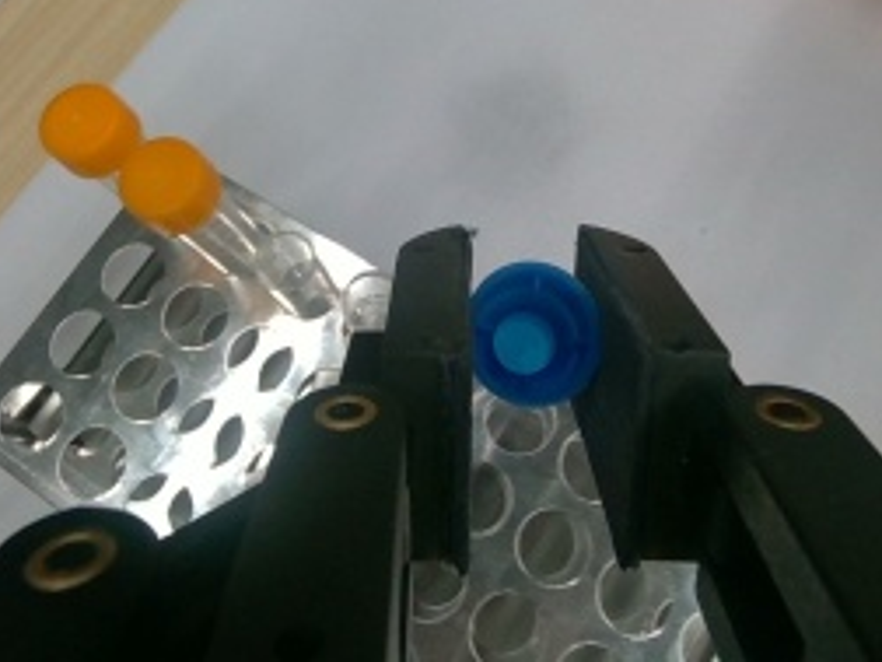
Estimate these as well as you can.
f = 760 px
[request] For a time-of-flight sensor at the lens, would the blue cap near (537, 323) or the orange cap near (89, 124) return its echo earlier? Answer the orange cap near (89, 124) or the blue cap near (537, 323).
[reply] The blue cap
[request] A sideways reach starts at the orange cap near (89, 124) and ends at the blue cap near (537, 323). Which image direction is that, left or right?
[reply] Right
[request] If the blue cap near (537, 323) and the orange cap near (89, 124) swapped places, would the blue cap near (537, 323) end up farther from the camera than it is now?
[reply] Yes
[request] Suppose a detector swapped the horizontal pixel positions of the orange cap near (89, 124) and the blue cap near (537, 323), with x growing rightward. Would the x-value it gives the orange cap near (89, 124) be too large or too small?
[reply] Too large
